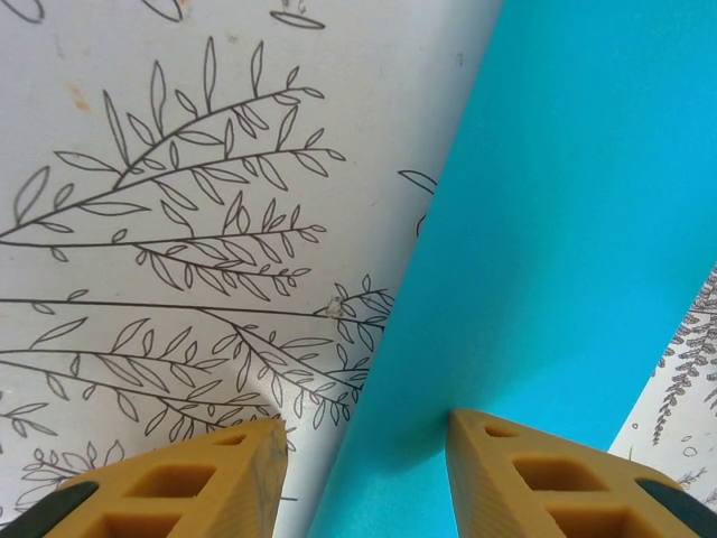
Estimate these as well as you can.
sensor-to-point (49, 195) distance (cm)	6
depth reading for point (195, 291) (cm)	7
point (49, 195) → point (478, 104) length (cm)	7
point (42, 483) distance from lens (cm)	8
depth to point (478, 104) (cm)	8
